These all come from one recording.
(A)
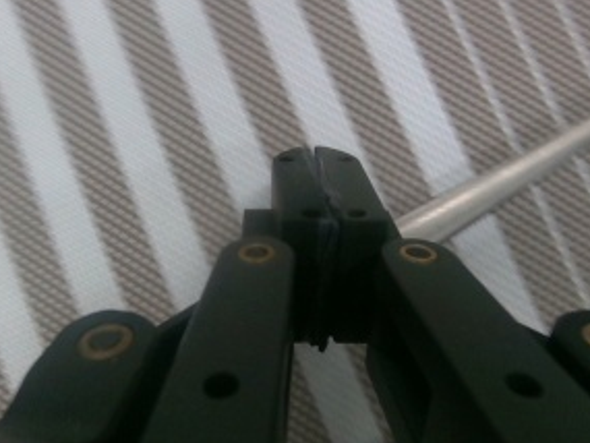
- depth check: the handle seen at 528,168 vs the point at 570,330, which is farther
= handle seen at 528,168
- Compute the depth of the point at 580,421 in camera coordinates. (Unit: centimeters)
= 4.9
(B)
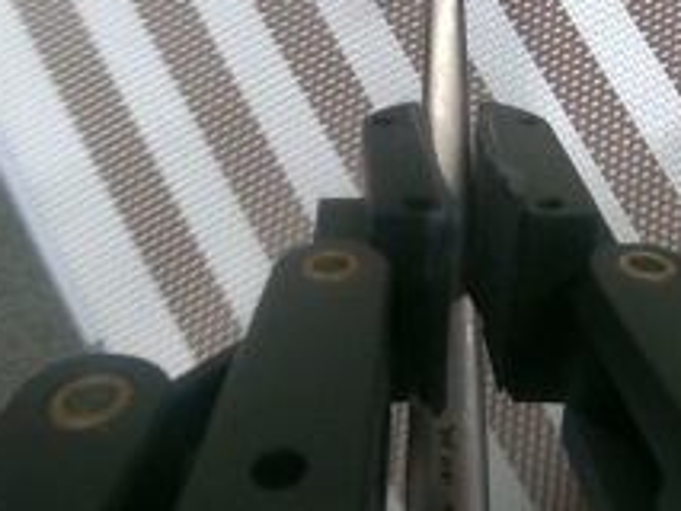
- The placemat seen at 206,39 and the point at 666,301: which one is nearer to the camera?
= point at 666,301
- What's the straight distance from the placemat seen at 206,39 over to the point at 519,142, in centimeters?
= 7.8
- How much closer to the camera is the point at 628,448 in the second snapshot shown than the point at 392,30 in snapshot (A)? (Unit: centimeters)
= 4.0
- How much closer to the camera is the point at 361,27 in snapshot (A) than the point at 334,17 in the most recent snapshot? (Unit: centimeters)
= 3.1
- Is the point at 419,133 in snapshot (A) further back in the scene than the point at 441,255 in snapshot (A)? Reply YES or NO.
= YES
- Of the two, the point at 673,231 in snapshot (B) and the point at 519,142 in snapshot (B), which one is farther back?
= point at 673,231 in snapshot (B)
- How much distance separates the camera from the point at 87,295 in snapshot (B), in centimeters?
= 14.4
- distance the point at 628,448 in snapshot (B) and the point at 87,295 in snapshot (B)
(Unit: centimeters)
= 10.9
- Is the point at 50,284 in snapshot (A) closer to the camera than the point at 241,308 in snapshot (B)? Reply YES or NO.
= YES
